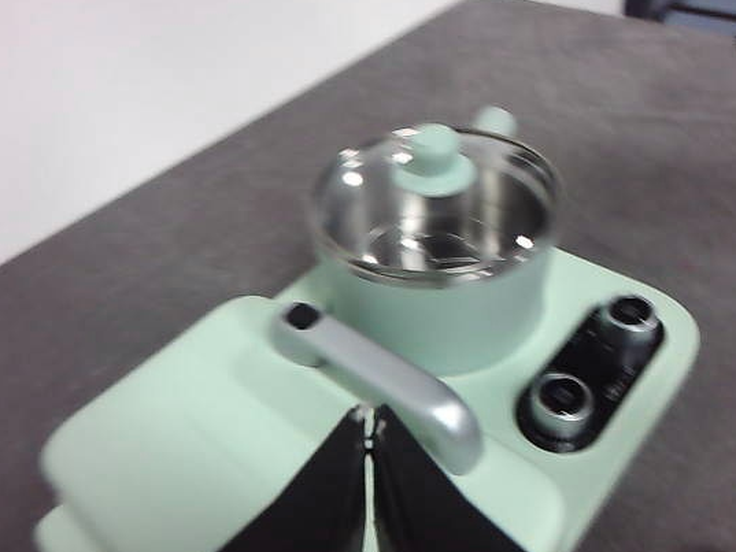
Prompt: Let me check the distance from pixel column 405, row 507 to pixel column 542, row 477. (in millimetres) Just the number.
Response: 251

Prompt: In this picture, how far from the camera is pixel column 202, row 225? (in millimetres) Just the number.
Response: 639

Prompt: Compute the depth difference, pixel column 322, row 237 minus pixel column 405, row 507. (in millimetres) Just the number.
Response: 294

Prompt: Please tell me the depth of pixel column 542, row 477 as seen from the camera. (in millimetres) Just the number.
Response: 310

Prompt: Pixel column 340, row 32 or pixel column 542, row 245: which one is nearer the camera?
Response: pixel column 542, row 245

